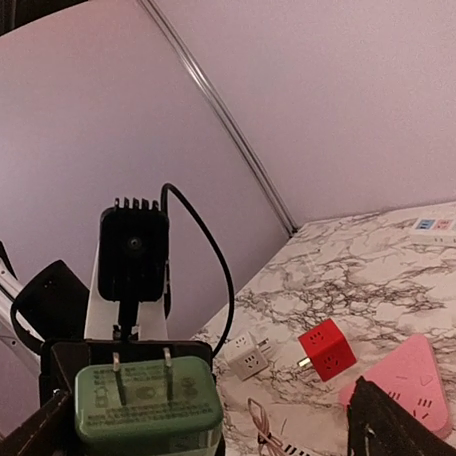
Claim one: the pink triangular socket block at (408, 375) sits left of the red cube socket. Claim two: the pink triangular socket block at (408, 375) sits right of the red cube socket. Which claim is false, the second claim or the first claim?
The first claim.
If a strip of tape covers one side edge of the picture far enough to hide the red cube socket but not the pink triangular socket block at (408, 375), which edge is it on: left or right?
Left.
